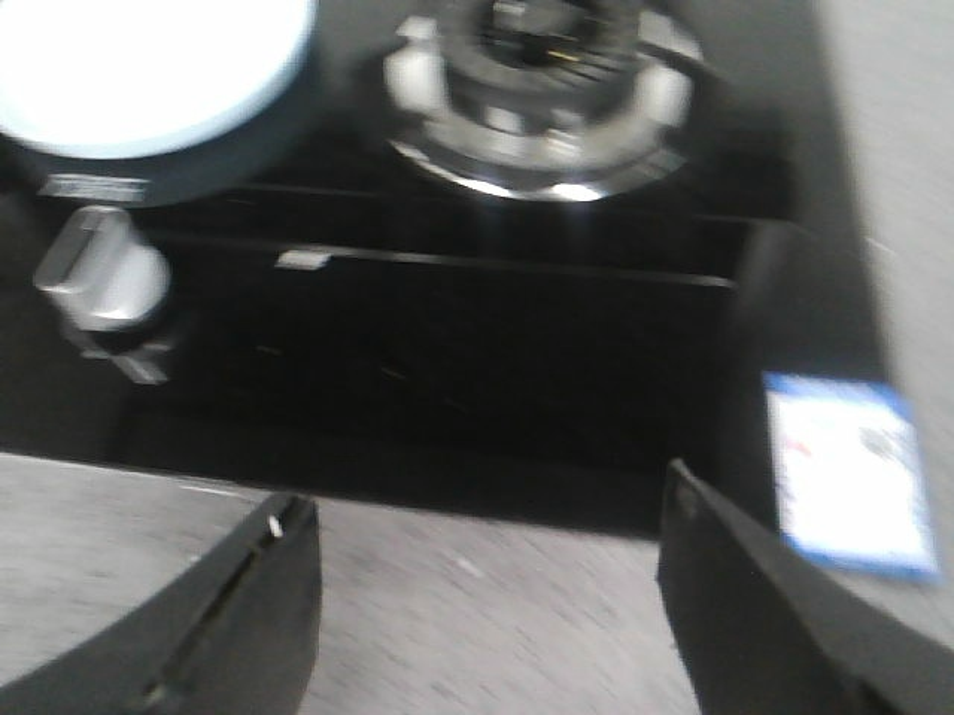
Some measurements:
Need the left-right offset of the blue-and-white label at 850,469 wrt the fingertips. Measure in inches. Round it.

Close to 5 in to the right.

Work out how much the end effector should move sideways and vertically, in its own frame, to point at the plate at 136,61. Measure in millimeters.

You'd move 193 mm to the left and 72 mm up.

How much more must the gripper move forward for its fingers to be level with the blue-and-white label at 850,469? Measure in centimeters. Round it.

I'd say 14 cm.

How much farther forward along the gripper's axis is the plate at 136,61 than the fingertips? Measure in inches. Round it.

13 in from the fingertips.

